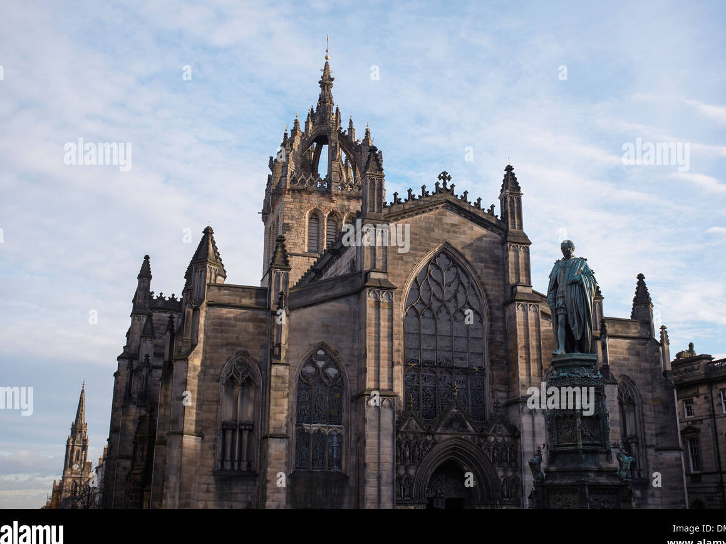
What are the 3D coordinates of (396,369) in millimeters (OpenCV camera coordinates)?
(1272, 3714, 27189)

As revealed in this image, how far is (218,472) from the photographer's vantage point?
25.0 meters

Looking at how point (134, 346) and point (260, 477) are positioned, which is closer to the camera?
point (260, 477)

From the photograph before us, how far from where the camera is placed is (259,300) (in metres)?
27.0

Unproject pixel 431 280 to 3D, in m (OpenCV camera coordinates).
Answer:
(2.86, 0.37, 29.69)

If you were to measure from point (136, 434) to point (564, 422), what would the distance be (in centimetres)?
2249

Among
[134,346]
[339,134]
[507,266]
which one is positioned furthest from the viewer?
[339,134]

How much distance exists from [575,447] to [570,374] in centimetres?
146

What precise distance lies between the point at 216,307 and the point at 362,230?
655cm

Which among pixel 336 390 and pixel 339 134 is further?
pixel 339 134

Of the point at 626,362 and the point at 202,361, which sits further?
the point at 626,362

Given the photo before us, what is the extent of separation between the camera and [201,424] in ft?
82.7

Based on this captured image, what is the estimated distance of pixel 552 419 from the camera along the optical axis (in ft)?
48.1

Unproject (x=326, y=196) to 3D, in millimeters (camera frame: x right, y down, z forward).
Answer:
(-2530, -5245, 49539)

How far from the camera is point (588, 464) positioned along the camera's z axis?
546 inches

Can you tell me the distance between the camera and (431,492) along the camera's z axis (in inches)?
1071

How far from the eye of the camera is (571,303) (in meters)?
15.0

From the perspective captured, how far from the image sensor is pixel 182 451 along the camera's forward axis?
79.8 ft

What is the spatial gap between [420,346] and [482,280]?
157 inches

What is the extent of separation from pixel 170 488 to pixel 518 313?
14893mm

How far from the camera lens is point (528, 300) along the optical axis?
29.3 metres

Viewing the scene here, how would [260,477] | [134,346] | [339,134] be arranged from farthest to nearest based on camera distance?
1. [339,134]
2. [134,346]
3. [260,477]

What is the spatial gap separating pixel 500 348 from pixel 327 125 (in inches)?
1118
